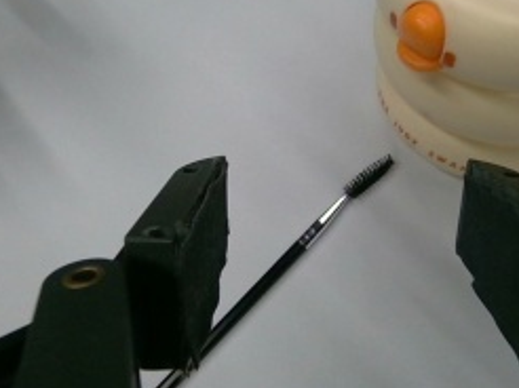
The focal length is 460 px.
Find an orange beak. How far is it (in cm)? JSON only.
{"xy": [420, 32], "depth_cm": 13.0}
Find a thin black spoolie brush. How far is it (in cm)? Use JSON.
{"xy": [296, 251], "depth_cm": 20.0}
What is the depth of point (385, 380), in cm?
17.3
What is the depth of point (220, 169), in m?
0.096
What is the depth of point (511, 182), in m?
0.088
